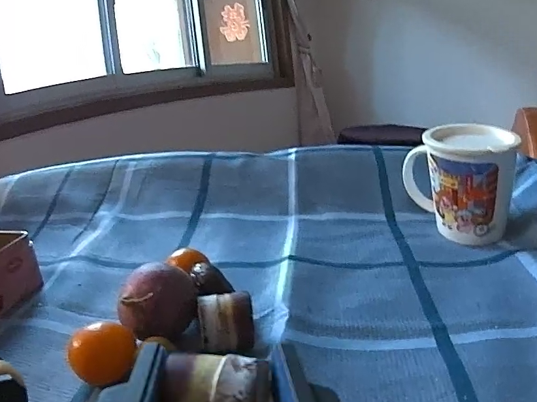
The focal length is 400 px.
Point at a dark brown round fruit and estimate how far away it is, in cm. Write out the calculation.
Pixel: (159, 296)
Opposite edges: (118, 301), (195, 301)
Apparent span = 195 − 118 = 77 px
Actual span ≈ 4.4 cm
Depth = focal length × actual span / apparent span = 400 × 4.4 / 77 = 22.9 cm
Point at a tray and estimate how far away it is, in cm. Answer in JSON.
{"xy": [3, 275], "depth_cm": 30.1}
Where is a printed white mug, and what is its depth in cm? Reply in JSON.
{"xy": [471, 160], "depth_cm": 27.7}
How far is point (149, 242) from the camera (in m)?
0.400
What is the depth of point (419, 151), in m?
0.352
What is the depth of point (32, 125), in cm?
126.9
